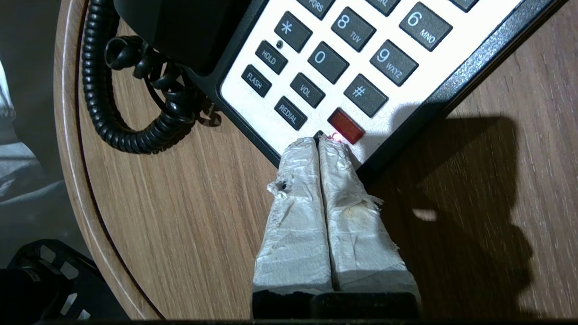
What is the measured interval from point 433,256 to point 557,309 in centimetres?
5.1

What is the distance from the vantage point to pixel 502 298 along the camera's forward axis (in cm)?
13.7

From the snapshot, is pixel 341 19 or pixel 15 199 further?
pixel 15 199

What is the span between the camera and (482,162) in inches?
5.24

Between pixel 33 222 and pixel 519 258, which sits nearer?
pixel 519 258

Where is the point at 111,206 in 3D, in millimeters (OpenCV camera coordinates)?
(-138, 34, 234)

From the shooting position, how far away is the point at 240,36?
14.1 cm

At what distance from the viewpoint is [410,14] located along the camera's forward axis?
10.9 cm

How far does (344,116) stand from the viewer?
0.414 ft

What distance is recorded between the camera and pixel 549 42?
0.389ft

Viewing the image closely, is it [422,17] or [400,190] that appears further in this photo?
[400,190]

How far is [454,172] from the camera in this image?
0.453 ft

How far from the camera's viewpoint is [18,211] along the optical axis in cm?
46.5

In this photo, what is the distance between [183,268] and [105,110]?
0.126m

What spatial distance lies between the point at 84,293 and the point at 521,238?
0.535 m

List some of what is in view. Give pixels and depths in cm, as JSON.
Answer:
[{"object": "finely textured black surround", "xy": [483, 61], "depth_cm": 10.2}]

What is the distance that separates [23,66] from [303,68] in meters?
0.418

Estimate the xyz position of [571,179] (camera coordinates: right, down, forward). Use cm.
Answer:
(11.6, 0.7, 12.2)
